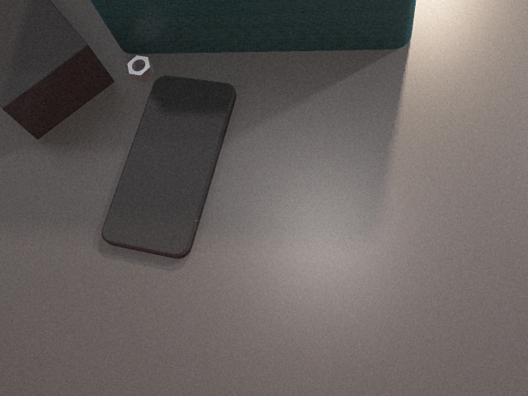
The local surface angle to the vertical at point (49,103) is 0°.
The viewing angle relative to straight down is 23°.
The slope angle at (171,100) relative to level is 0°.
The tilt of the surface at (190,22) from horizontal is 90°.
